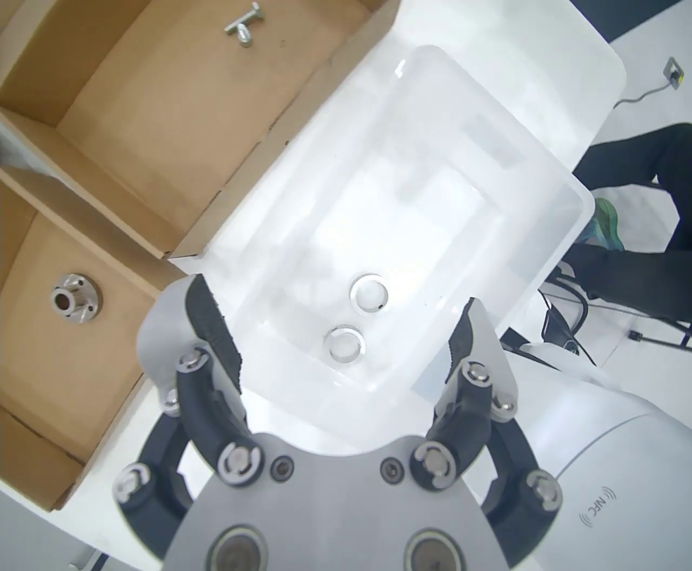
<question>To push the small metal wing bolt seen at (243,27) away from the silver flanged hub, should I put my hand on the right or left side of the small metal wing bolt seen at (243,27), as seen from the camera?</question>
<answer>left</answer>
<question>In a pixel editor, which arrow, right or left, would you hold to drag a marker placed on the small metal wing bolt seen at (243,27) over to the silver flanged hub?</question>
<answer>left</answer>
